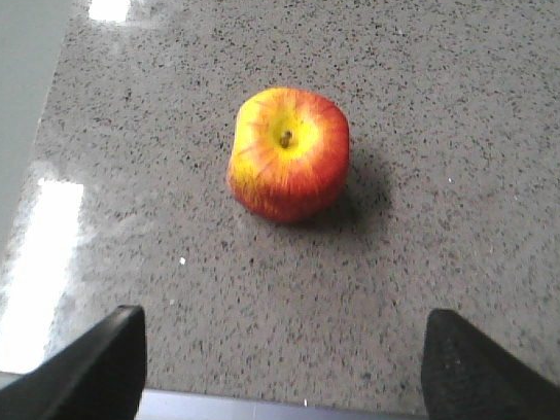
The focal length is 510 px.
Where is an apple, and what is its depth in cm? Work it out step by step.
Pixel: (286, 174)
Edges: (278, 222), (301, 90)
Span in the image = √((301 − 278)² + (222 − 90)²) = 134 px
Real span ≈ 7.2 cm
Depth = focal length × real span ÷ span in the image = 510 × 7.2 ÷ 134 = 27.4 cm
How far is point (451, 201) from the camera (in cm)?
31.4
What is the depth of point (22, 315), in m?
0.29
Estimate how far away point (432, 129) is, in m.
0.33
